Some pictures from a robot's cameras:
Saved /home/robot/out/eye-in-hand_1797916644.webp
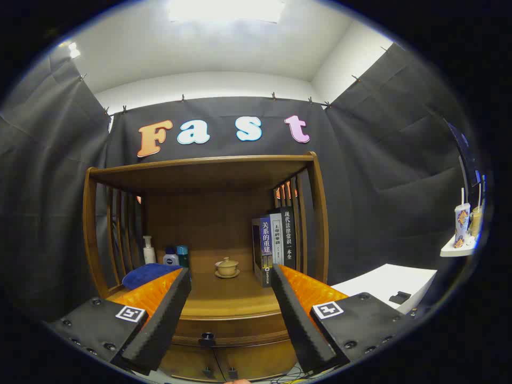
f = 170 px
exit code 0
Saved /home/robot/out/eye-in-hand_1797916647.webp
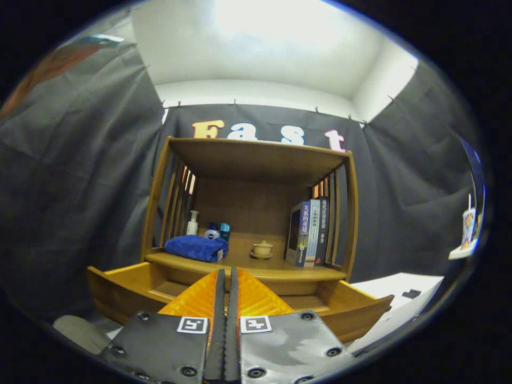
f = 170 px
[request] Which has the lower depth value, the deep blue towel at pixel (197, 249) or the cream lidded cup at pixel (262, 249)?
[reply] deep blue towel
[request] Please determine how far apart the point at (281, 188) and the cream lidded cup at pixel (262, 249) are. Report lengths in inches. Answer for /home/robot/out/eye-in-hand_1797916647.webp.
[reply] 12.0
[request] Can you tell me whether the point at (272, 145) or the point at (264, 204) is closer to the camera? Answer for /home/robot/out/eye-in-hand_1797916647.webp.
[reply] point at (272, 145)
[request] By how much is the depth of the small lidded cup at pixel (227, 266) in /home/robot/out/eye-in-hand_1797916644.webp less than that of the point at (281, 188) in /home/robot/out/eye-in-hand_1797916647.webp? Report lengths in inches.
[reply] 7.0
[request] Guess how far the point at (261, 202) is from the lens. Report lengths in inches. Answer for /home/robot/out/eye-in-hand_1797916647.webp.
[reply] 28.9
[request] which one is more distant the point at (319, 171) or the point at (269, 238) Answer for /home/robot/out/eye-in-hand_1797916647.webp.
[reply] point at (269, 238)
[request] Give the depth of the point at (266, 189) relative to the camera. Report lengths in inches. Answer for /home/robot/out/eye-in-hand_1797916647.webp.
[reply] 29.4
